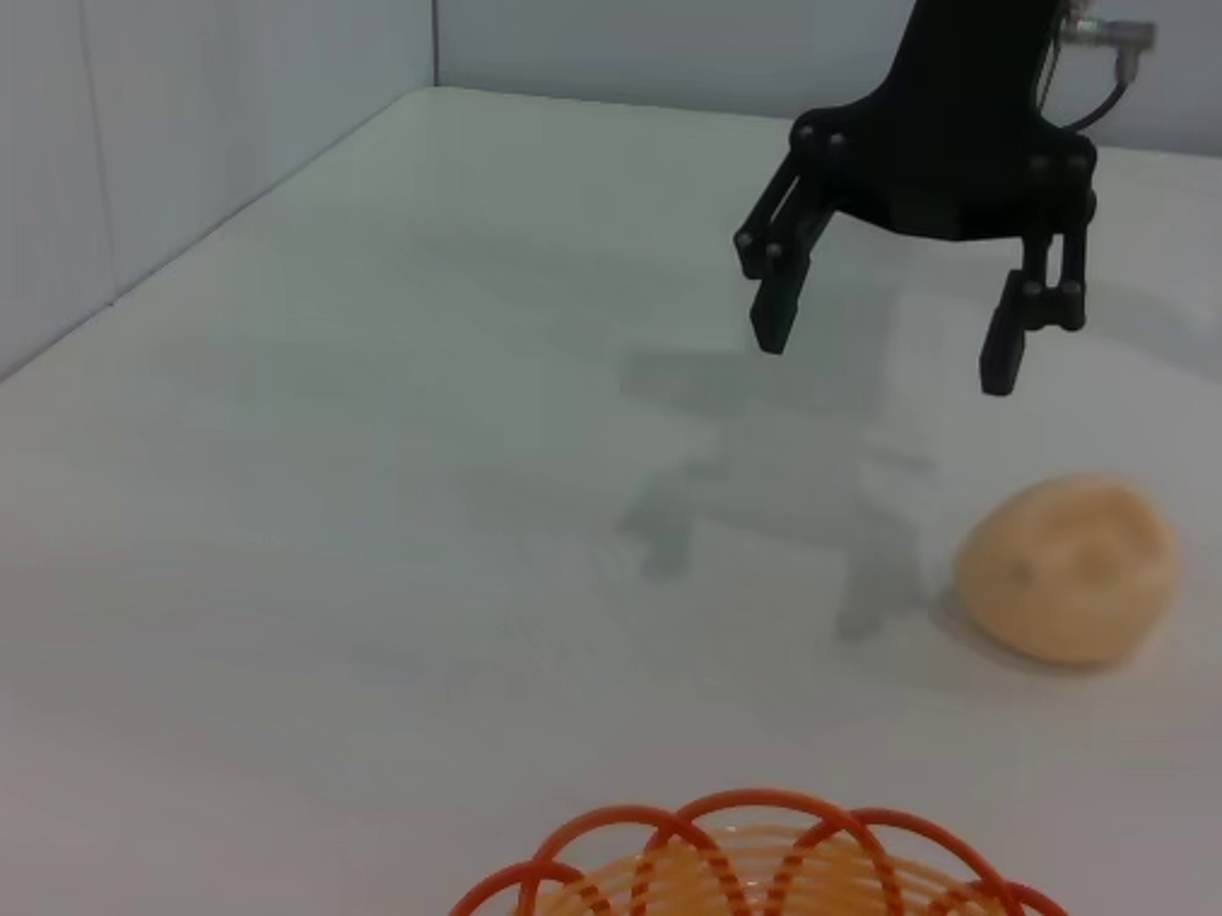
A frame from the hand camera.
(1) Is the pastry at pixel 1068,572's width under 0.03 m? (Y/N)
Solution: N
